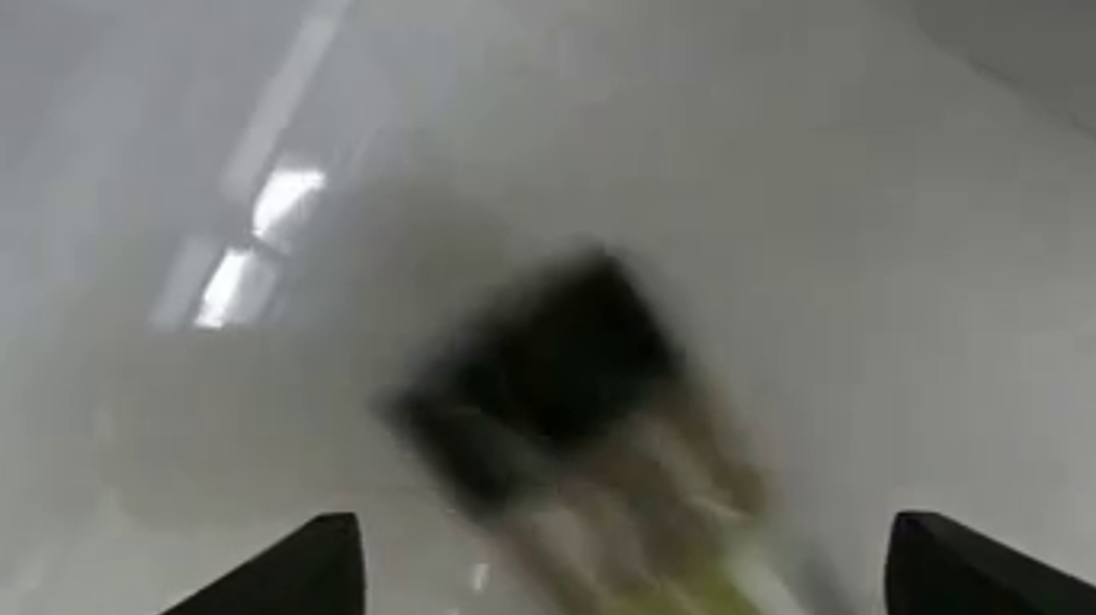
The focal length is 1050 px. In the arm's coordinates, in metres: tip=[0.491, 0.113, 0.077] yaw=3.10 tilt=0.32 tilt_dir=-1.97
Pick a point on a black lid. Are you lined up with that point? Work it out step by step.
Black lid: at (488, 392)
Going straight down, the gripper lands at: (590, 507)
Offset right in the image ≈ -0.015 m
Offset up in the image ≈ 0.016 m
Image right, in the arm's axes = (cos(yaw), sin(yaw)) = (cos(3.10), sin(3.10)) = (-0.999, 0.042)
Image up, in the arm's axes = (-sin(yaw), cos(yaw)) = (-0.042, -0.999)
Move = offset right × image right + offset up × image up = -0.015 × (-0.999, 0.042) + 0.016 × (-0.042, -0.999) = (0.014, -0.017) m
Goal = tip + move = (0.491, 0.113) + (0.014, -0.017) = (0.505, 0.096) m
Length of the move = √(0.014² + (-0.017)²) = 0.022 m
Lined up (within 0.02 m)? 0.022 ≥ 0.02, so no
